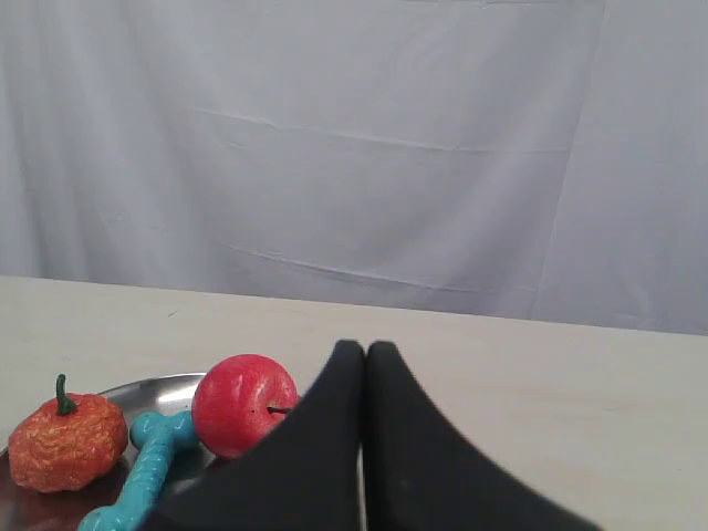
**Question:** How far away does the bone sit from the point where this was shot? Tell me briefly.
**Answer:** About 400 millimetres from the camera.

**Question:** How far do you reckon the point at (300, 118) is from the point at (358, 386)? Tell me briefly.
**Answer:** I get 976 millimetres.

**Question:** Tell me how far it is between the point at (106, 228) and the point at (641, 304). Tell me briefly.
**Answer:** The distance is about 1036 millimetres.

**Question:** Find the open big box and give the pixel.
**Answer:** The camera can't see the open big box from here.

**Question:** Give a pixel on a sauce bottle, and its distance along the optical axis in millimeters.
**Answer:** I don't see the sauce bottle anywhere in the frame.

